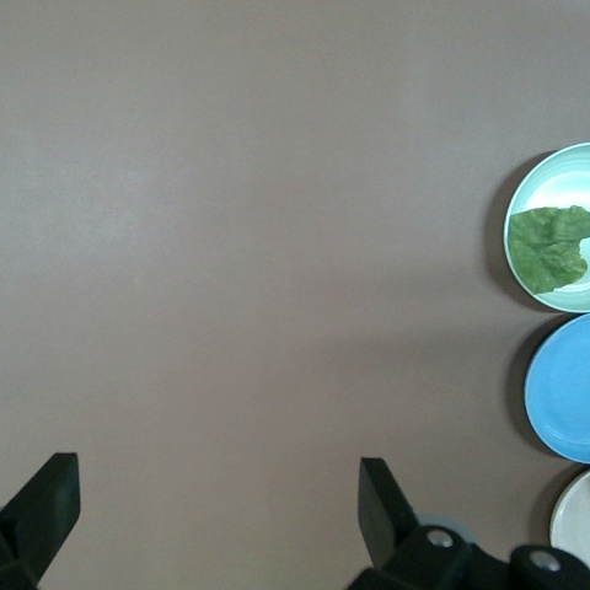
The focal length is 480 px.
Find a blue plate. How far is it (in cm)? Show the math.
Pixel: (583, 375)
Endpoints: (582, 316), (582, 461)
Size in pixels = 461 - 316 = 145 px
Actual size ≈ 18.3 cm
Depth = focal length × actual size / size in pixels = 480 × 18.3 / 145 = 60.6 cm
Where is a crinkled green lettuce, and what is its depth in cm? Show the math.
Pixel: (545, 234)
Endpoints: (560, 208), (564, 286)
Size in pixels = √((564 - 560)² + (286 - 208)²) = 78 px
Actual size ≈ 9.4 cm
Depth = focal length × actual size / size in pixels = 480 × 9.4 / 78 = 57.8 cm
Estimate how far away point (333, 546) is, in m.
0.63
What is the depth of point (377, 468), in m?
0.14
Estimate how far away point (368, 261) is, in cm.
58.7
